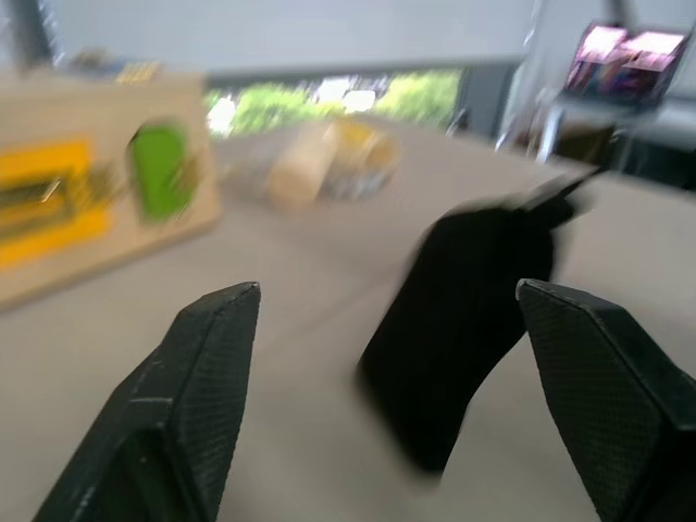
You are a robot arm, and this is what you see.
Q: Give me the depth of the surface at (228, 337). Round it.
A: The surface at (228, 337) sits about 8 centimeters away.
Q: Give me the depth of the surface at (321, 145). Round it.
A: The surface at (321, 145) sits about 43 centimeters away.
Q: Give me the depth of the surface at (232, 438). Round it.
A: The surface at (232, 438) sits about 8 centimeters away.
Q: Give me the depth of the surface at (78, 288). Round it.
A: The surface at (78, 288) sits about 29 centimeters away.
